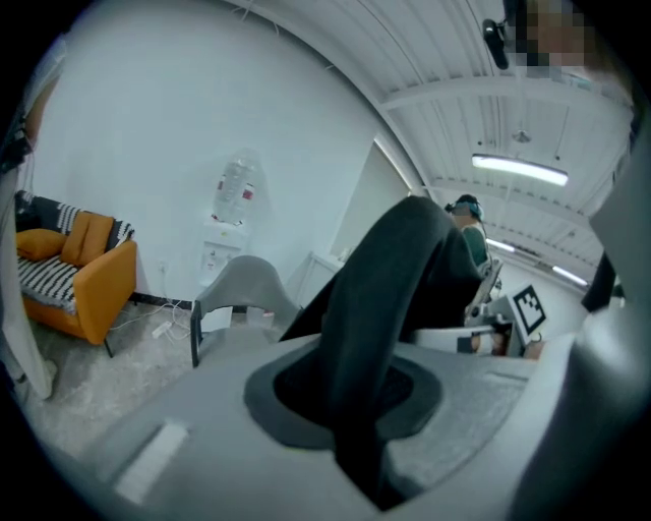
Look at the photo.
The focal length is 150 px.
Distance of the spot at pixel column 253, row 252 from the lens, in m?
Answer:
Estimated at 1.228 m.
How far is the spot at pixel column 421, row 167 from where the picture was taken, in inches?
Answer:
It's 81.9 in away.
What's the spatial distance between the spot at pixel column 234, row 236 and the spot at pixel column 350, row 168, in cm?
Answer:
That's roughly 135.2 cm.
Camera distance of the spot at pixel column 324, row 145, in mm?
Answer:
I'd say 1273 mm.
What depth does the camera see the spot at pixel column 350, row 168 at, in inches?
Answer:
Approximately 60.2 in.
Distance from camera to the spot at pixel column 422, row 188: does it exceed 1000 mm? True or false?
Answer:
true
